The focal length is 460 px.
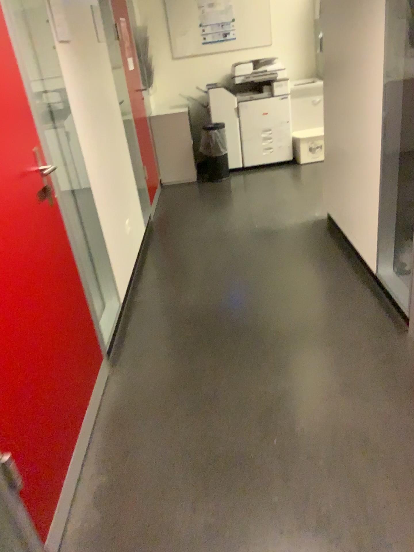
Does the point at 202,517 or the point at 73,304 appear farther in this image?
the point at 73,304

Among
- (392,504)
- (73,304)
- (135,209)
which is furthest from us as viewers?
(135,209)

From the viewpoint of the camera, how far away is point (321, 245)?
332 centimetres

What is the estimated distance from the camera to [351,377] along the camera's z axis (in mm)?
2037

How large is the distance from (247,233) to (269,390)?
1879mm

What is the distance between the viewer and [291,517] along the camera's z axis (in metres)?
1.48

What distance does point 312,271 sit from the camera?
9.76ft

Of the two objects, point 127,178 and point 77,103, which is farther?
point 127,178

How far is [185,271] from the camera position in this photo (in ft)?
10.5

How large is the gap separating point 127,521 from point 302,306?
1.50 metres

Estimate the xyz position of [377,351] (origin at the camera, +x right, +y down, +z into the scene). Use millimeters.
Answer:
(817, 388, 2172)

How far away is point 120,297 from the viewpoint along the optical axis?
272 cm

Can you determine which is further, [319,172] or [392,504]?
[319,172]

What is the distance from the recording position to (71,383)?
5.92 ft

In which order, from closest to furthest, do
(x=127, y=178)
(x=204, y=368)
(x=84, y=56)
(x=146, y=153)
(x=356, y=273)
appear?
(x=204, y=368)
(x=84, y=56)
(x=356, y=273)
(x=127, y=178)
(x=146, y=153)

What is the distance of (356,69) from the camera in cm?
245

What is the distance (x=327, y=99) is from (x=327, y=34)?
389 millimetres

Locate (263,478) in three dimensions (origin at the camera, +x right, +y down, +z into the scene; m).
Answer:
(0.20, 0.74, 1.62)

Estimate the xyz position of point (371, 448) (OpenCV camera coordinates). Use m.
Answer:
(0.61, 0.66, 1.68)

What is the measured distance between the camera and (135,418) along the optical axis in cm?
198

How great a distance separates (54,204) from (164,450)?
1084mm

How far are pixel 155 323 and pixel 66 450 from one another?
1072 millimetres

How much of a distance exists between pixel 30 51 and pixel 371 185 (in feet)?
5.83
